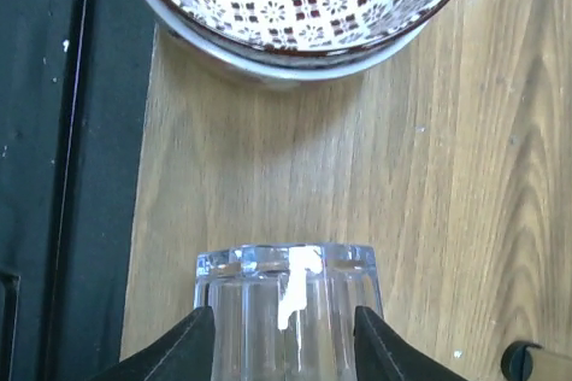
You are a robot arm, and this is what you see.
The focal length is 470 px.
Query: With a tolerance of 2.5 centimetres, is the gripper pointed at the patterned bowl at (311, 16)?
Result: nope
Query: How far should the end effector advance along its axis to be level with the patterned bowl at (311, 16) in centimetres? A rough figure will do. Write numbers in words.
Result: ten centimetres
